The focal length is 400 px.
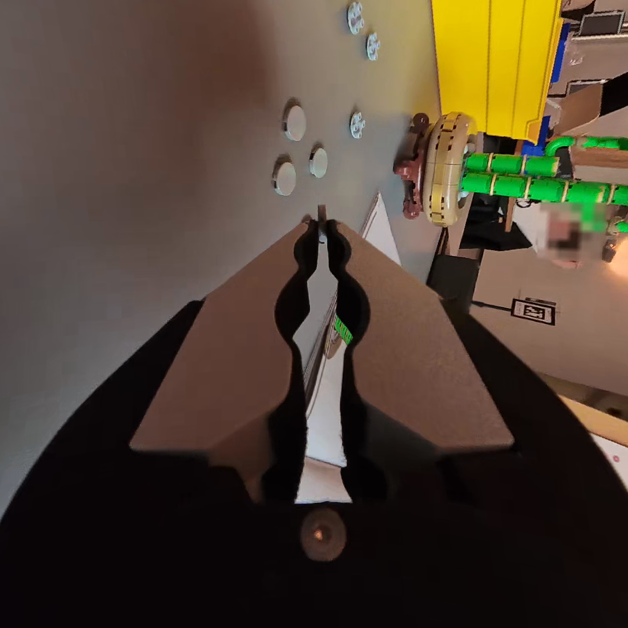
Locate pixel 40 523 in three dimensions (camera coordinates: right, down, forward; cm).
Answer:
(-3.8, 2.8, 6.1)

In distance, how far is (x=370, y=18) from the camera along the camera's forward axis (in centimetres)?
22.1

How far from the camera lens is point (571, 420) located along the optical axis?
0.070 meters

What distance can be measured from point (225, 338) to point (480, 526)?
0.187ft

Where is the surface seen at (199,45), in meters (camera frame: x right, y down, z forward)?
(-0.039, -0.092, 0.125)

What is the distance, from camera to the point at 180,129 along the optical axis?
0.129 meters

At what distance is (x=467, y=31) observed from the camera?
0.314 metres

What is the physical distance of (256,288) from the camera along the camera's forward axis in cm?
10.0

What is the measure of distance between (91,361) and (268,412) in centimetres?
7.9

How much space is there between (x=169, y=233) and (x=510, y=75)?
1.186ft

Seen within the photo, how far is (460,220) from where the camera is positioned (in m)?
0.691

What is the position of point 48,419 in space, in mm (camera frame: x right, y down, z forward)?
(-74, 28, 120)

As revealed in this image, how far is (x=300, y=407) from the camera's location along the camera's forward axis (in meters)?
0.086

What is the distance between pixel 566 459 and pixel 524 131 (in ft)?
1.400

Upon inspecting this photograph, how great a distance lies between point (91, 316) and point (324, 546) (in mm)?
98

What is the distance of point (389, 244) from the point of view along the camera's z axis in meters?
0.350

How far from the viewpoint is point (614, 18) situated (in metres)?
2.941

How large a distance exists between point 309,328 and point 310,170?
0.316 ft
